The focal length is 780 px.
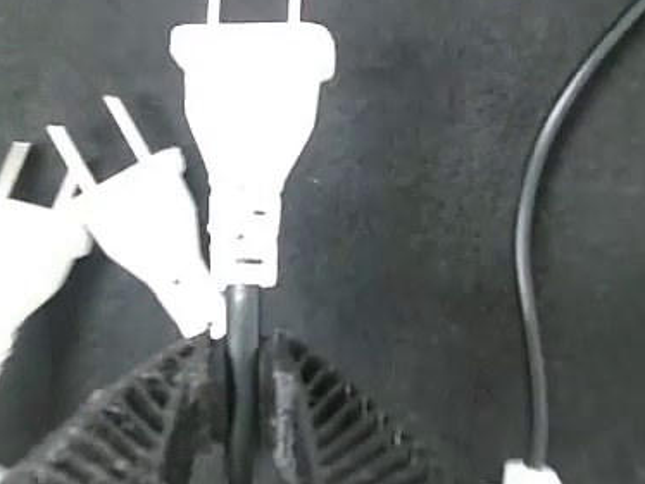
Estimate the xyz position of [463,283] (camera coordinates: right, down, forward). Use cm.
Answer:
(2.9, 0.8, 16.1)

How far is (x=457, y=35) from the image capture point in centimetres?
15.9

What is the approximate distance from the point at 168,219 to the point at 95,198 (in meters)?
0.01

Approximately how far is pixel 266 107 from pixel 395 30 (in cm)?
3.9

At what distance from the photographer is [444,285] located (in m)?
0.16

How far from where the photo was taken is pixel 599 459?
161mm

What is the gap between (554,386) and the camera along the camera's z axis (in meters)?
0.16

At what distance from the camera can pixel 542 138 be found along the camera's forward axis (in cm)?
15.7

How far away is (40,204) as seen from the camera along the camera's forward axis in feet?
0.53

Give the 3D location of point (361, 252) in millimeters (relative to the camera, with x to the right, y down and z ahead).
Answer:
(8, 2, 161)

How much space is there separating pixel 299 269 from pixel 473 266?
35 millimetres

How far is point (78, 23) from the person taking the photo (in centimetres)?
16.1

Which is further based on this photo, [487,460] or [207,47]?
[487,460]

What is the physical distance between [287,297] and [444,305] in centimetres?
3.2

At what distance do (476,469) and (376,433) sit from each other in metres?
0.07

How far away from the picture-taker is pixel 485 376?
161 millimetres

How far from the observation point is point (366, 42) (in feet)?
0.52

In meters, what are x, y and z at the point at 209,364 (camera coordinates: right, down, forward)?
(-0.018, 0.019, 0.123)

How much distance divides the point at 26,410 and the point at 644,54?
14.6cm

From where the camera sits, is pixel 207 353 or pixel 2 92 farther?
pixel 2 92

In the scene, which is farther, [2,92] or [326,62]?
[2,92]
